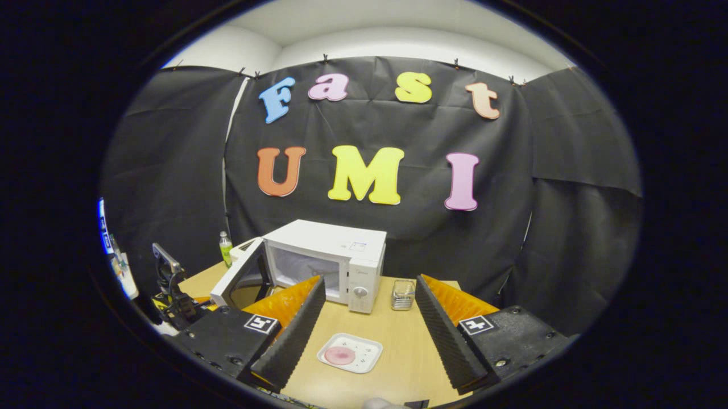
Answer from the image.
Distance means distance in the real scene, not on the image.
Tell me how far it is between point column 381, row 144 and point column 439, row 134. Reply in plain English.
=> Estimated: 0.292 meters.
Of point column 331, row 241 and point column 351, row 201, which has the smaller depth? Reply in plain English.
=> Point column 331, row 241 is closer to the camera.
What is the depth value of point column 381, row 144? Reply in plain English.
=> Estimated at 0.823 meters.
